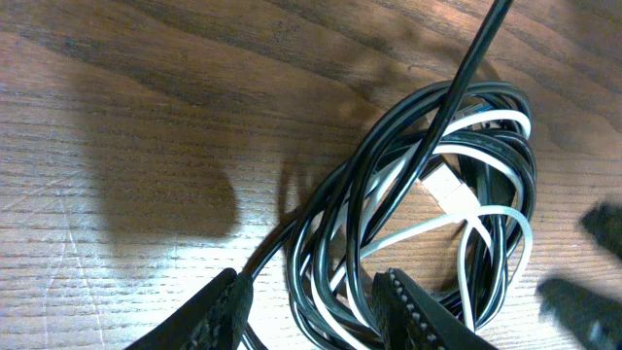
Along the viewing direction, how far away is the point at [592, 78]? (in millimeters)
155 mm.
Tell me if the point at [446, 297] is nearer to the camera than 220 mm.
Yes.
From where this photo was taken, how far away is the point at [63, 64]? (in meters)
0.085 m.
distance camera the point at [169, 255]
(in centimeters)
10.6 cm.
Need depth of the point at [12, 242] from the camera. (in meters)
0.090 m.
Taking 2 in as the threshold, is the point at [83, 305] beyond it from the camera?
Yes.
